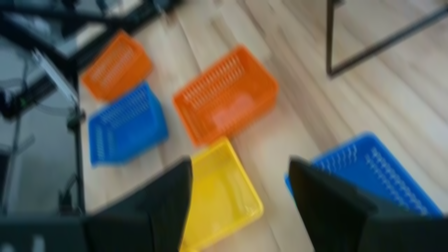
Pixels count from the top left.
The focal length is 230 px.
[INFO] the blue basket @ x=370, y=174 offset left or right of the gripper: 7.1 inches right.
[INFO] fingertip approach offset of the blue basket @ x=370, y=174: 6.1 inches.
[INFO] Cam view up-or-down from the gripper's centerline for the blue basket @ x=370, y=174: Down.
